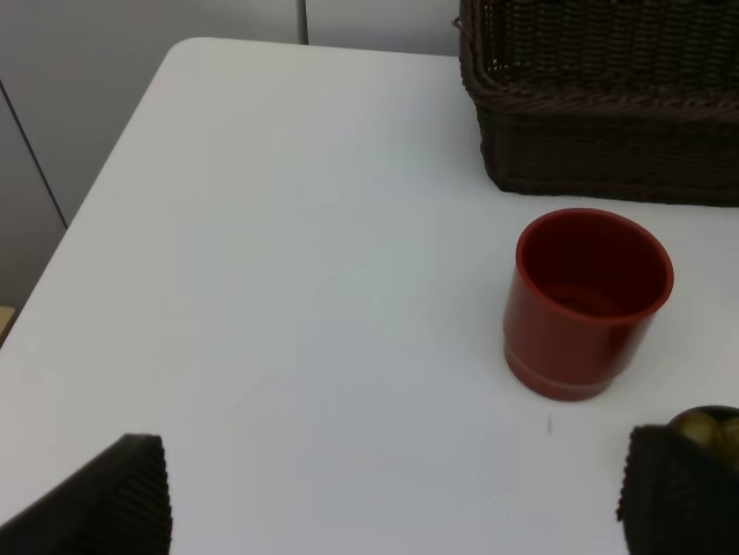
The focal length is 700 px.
<question>Would a person facing the camera need to reach to their left to get the red cup?</question>
<answer>yes</answer>
<question>Which side should I shove the dark basket at pixel column 604, row 97 from, left or right, so it slides out of the frame across the more distant side edge?</question>
<answer>right</answer>
<question>Trimming one side off the image so that the red cup stays in, which side goes, the right or left?</question>
<answer>left</answer>
